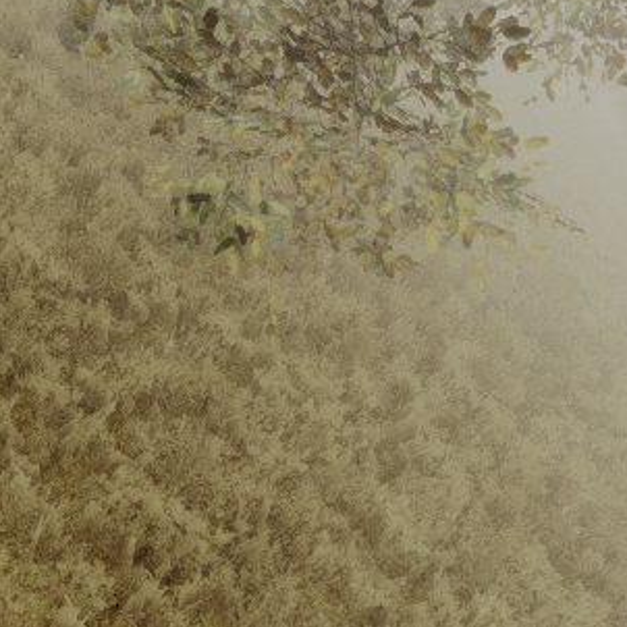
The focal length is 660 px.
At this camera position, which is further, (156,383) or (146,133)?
(146,133)

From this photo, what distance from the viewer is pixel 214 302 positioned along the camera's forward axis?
6.44m

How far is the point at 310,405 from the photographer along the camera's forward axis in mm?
5861

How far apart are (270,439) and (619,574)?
4084 mm

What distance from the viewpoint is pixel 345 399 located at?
22.8 ft

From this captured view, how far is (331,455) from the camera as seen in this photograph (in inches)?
229

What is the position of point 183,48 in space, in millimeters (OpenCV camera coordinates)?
(-1053, -2158, 5139)

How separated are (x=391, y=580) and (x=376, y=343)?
2.52m

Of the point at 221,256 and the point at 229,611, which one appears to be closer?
the point at 229,611

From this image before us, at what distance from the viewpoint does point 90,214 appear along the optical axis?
674 centimetres

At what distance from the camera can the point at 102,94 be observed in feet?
27.9

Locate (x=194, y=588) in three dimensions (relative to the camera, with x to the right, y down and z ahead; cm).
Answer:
(-75, 170, 459)

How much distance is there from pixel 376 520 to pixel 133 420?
222 cm

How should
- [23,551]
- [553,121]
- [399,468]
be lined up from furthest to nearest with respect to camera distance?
[553,121]
[399,468]
[23,551]

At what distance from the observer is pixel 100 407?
5317 mm

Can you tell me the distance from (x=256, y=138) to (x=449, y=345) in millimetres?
4150

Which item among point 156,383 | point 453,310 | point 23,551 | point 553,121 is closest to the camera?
point 23,551

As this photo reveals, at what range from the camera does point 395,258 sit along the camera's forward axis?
19.9 feet

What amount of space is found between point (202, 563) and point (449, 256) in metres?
6.49

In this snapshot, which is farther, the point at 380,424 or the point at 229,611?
the point at 380,424

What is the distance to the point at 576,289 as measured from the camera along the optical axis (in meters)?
13.1

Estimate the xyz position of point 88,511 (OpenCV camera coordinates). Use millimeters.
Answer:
(-1424, 1212, 4501)

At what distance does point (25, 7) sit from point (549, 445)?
841cm
